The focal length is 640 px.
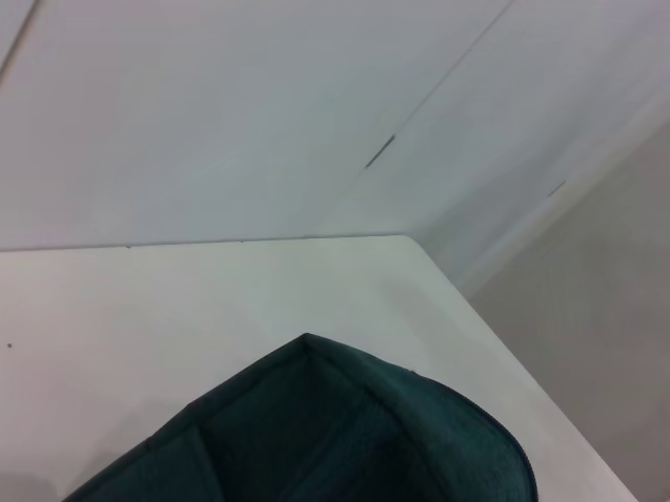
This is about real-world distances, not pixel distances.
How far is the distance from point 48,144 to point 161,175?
9.3 centimetres

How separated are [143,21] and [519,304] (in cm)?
149.0

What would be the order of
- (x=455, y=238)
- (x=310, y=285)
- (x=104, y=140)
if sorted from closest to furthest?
(x=104, y=140)
(x=310, y=285)
(x=455, y=238)

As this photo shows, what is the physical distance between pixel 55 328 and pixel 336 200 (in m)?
0.326

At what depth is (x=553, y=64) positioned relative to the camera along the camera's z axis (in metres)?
0.721

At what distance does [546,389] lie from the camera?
1672mm

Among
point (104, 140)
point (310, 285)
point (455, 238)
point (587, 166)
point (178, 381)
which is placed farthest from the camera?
point (587, 166)

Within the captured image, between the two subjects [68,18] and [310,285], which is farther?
[310,285]

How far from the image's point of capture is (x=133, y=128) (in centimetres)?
37.8

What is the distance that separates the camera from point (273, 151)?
0.498 metres

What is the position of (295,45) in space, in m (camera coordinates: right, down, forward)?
(-0.025, -0.131, 0.409)

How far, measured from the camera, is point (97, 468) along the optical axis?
343mm

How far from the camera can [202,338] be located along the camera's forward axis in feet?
1.541

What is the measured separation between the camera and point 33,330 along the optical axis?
14.83 inches

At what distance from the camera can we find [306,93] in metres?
0.461

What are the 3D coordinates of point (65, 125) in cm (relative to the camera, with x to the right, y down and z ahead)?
(-14.4, -6.7, 34.5)

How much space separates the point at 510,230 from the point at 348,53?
0.959m

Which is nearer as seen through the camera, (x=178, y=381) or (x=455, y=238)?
(x=178, y=381)

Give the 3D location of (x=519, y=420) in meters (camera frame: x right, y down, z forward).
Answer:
(0.205, 0.190, 0.721)

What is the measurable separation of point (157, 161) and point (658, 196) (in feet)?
4.576

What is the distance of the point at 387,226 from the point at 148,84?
49.2cm

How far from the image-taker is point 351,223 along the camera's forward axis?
729 mm

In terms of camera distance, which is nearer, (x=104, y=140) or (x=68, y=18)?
(x=68, y=18)
